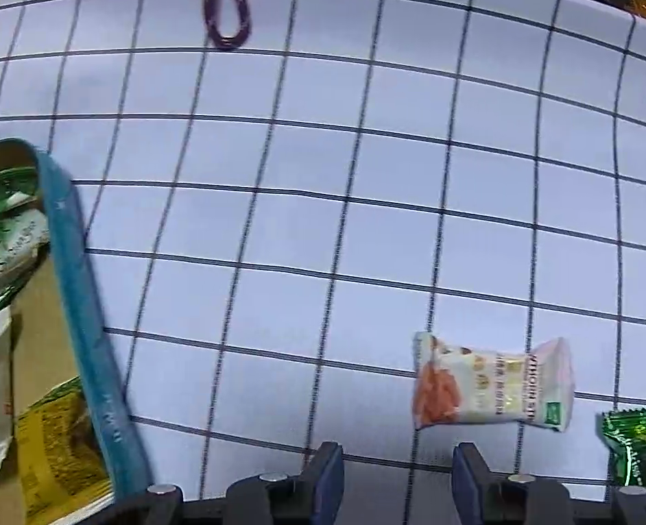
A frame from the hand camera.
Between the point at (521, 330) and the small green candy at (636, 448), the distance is 6.8cm.
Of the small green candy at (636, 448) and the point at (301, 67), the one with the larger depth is the point at (301, 67).
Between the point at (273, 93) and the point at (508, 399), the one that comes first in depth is the point at (508, 399).
